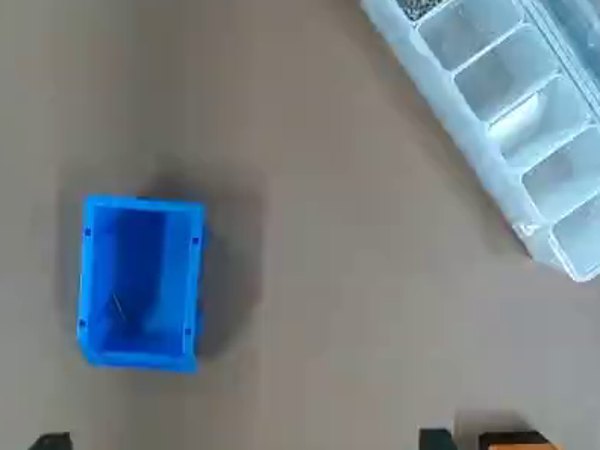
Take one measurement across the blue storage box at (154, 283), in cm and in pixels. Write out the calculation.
Physical size ≈ 11.1 cm
Endpoints: (81, 280), (197, 286)
Size in pixels = √((197 − 81)² + (286 − 280)²) = 116 px
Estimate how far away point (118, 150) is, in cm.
62.8
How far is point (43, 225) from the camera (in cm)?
63.2
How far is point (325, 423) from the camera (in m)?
0.649
